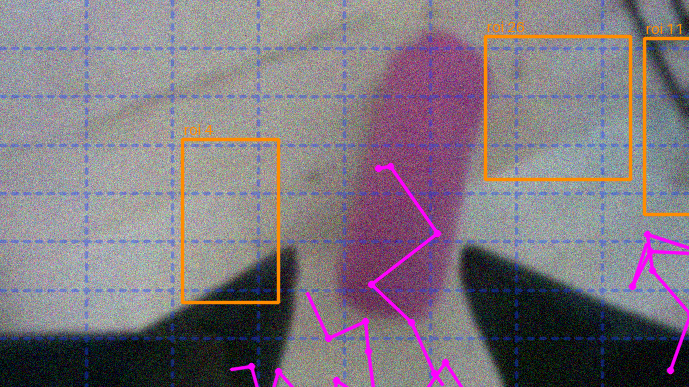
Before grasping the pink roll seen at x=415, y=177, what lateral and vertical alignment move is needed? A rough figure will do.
Right 18 millimeters / up 14 millimeters.
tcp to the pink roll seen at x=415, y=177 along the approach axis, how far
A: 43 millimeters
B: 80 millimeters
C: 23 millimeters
A
